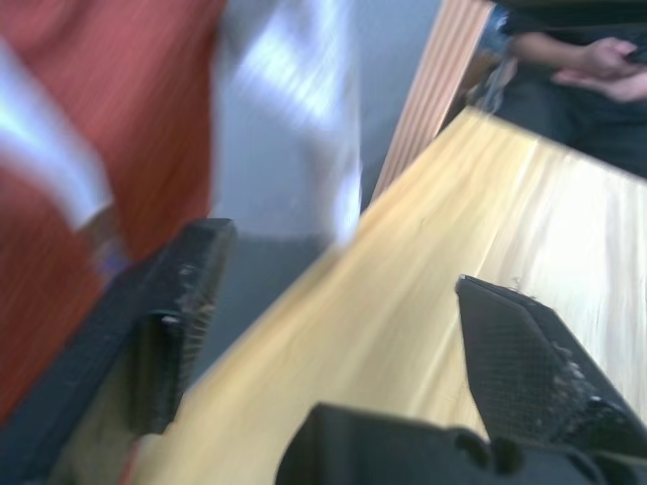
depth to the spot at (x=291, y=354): 22.2 cm.
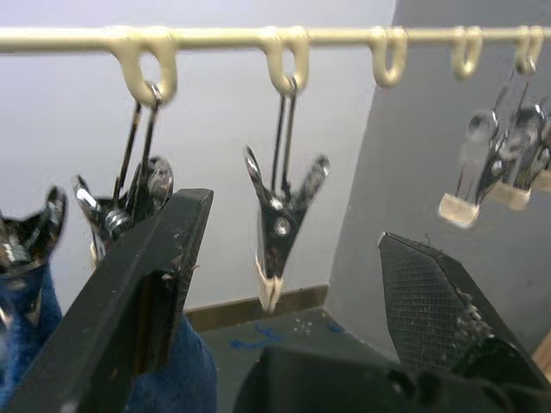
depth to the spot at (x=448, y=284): 7.5 cm.
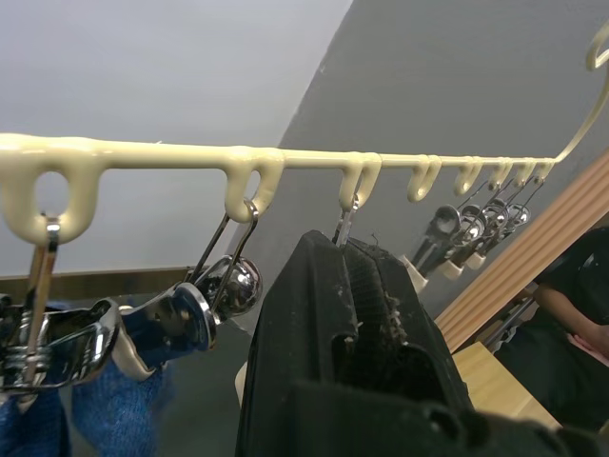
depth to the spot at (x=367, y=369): 6.5 cm.
